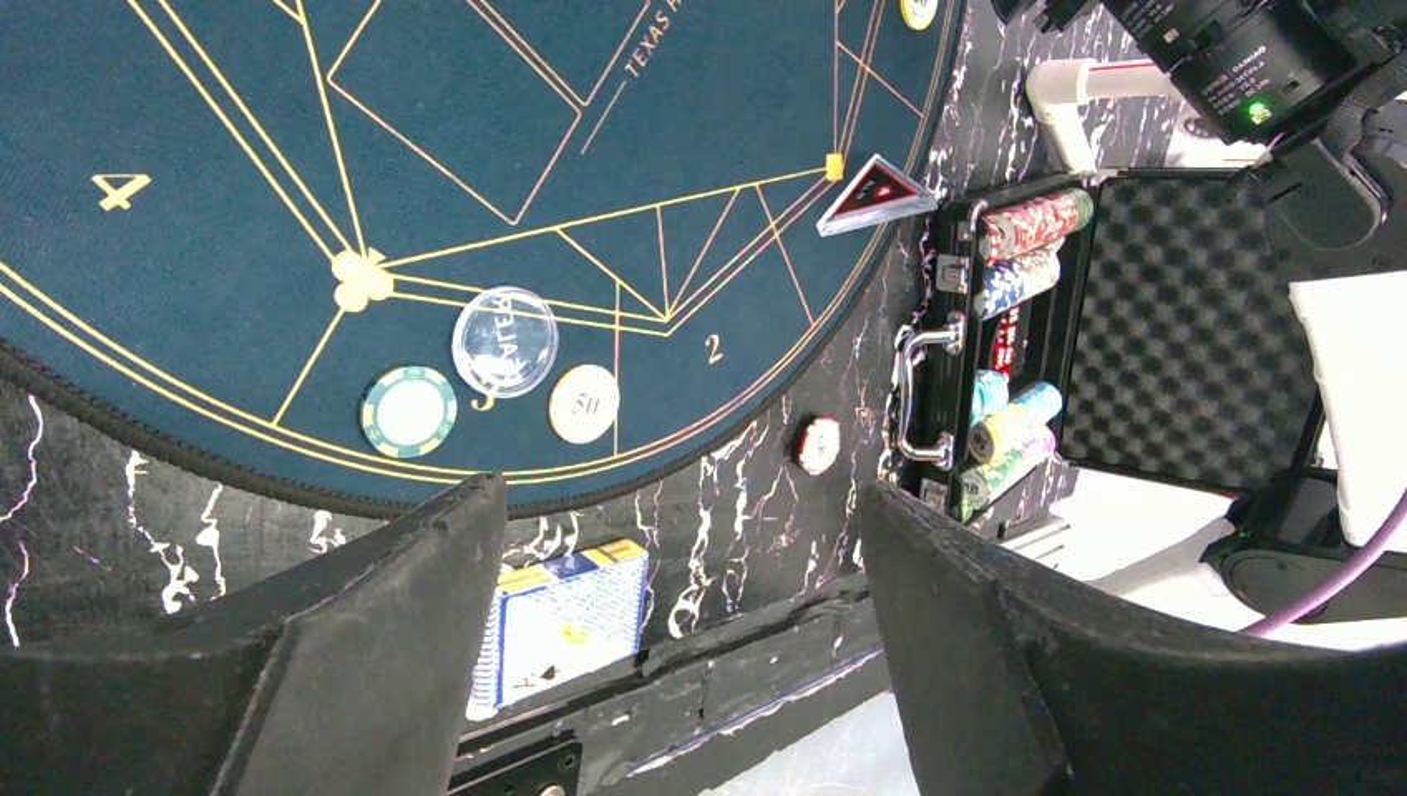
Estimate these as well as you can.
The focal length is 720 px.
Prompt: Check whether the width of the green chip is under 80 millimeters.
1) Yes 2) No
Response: 1

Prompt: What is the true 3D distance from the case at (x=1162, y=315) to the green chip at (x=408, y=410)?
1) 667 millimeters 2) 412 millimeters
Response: 1

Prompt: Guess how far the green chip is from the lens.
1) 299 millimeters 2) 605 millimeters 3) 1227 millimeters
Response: 1

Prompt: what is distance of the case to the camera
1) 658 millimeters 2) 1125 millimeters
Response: 1

